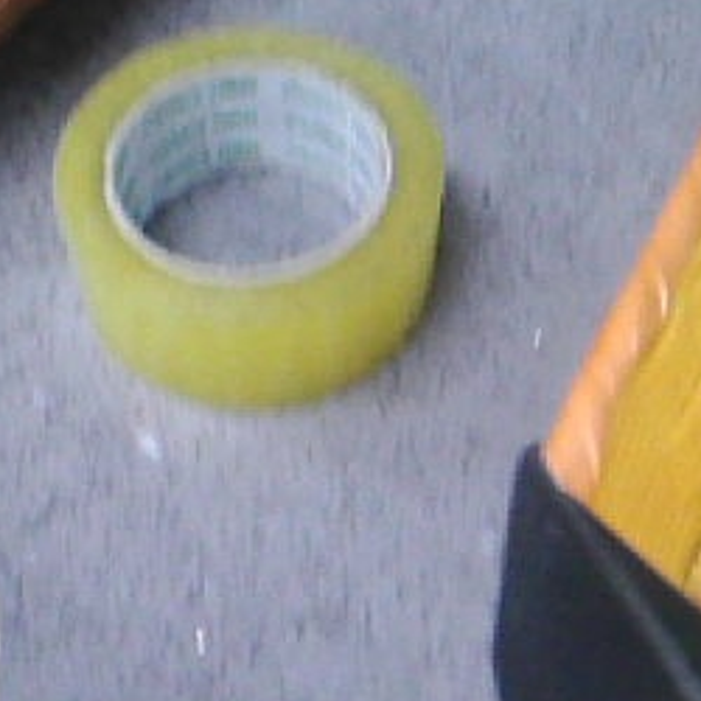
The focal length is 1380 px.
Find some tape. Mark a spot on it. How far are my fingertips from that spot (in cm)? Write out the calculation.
Where the fingertips would meet: pixel (239, 607), depth ≈ 11.7 cm
Tape: pixel (208, 105), depth ≈ 42.3 cm
Ahead = object depth − fingertip depth = 42.3 − 11.7 = 30.6 cm
Right of the fingertips ≈ -0.2 cm
Down from the fingertips ≈ -7.0 cm
Total distance = √(ahead² + right² + down²) = √(30.6² + (-0.2)² + (-7.0)²) = 31.4 cm
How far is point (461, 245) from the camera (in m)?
0.43
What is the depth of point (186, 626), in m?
0.36
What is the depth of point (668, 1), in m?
0.48
